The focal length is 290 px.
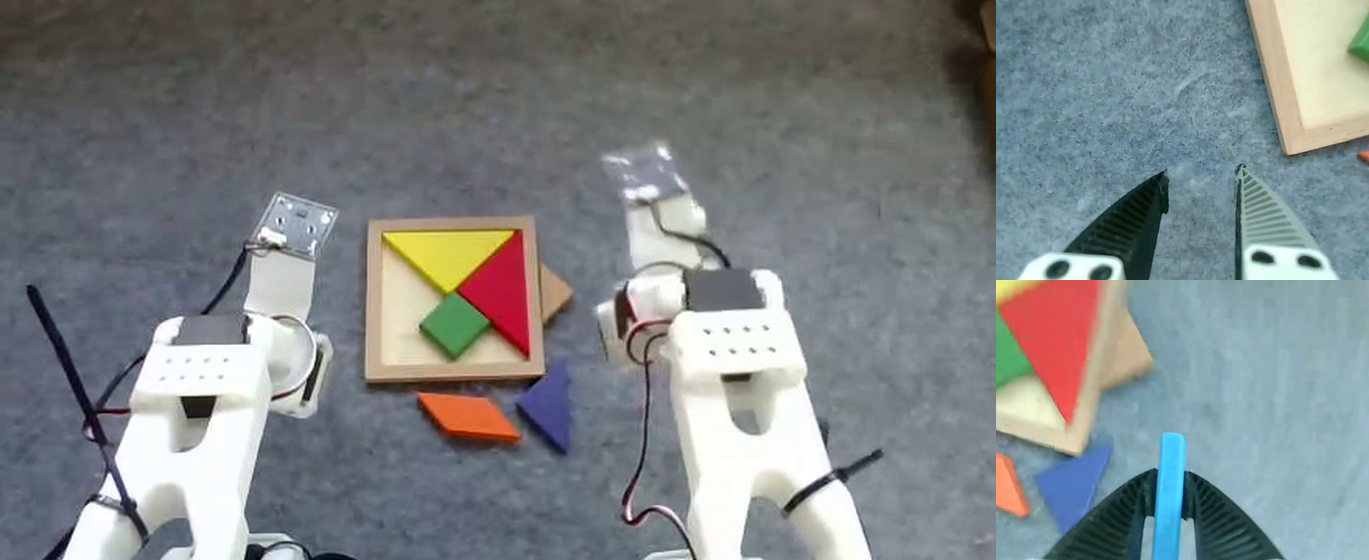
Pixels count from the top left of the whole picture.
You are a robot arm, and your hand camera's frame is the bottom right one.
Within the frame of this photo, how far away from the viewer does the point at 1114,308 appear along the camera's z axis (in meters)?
0.15

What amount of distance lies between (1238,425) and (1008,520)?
0.15 meters

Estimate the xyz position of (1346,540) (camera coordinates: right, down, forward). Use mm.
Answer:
(104, 76, 184)

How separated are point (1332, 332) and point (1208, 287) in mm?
74

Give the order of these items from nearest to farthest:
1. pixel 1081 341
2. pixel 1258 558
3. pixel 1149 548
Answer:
pixel 1258 558, pixel 1081 341, pixel 1149 548

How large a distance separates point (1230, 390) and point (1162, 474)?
0.08 meters

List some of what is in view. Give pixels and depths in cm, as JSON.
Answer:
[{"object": "dark blue triangle", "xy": [1072, 482], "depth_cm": 16.4}, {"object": "tray", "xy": [1092, 397], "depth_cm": 16.0}]

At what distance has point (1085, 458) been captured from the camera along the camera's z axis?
0.16 m

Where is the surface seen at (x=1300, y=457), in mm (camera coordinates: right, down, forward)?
(71, 23, 176)

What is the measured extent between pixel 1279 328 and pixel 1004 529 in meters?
0.20

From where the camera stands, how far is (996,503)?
163mm

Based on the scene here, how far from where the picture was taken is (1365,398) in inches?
6.77

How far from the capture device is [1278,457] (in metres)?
0.18

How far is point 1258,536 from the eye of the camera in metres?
0.09

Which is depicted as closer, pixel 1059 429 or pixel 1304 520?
pixel 1059 429

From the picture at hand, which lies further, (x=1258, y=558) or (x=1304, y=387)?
(x=1304, y=387)

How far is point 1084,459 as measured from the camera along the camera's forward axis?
163mm

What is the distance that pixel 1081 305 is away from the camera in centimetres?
15.1
